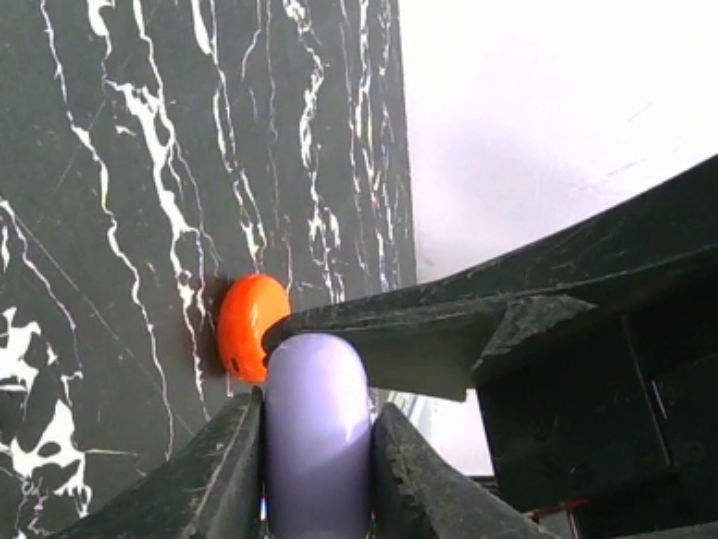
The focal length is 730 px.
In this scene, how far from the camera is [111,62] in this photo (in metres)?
0.243

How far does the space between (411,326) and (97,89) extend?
13.9 cm

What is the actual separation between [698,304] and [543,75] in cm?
50.7

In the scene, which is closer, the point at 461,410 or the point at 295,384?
the point at 295,384

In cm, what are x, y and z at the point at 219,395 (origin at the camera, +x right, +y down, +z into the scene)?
(-6.3, 5.7, 32.2)

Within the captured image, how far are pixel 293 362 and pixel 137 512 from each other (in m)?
0.054

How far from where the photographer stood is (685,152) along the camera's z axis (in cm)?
64.3

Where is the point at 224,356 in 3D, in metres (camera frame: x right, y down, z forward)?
(-0.059, 0.038, 0.314)

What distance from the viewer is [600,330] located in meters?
0.184

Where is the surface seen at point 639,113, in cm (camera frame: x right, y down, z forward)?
(23.9, -13.2, 63.9)

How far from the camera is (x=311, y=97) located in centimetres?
42.5

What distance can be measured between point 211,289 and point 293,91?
0.452 ft

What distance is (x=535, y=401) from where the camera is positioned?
0.192 meters

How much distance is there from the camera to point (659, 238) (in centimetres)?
16.4

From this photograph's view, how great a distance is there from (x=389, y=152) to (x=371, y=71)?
0.082m

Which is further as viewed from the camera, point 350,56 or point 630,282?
point 350,56

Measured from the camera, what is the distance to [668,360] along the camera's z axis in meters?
0.177

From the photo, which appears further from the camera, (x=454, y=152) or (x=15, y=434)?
(x=454, y=152)

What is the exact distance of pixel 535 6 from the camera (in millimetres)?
623

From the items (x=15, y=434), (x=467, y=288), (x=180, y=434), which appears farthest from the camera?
(x=180, y=434)

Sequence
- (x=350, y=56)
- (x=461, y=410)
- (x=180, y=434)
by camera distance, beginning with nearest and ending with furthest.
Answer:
(x=180, y=434) < (x=350, y=56) < (x=461, y=410)

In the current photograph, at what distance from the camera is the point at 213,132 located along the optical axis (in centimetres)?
31.1

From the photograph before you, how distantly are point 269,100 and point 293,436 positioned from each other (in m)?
0.270
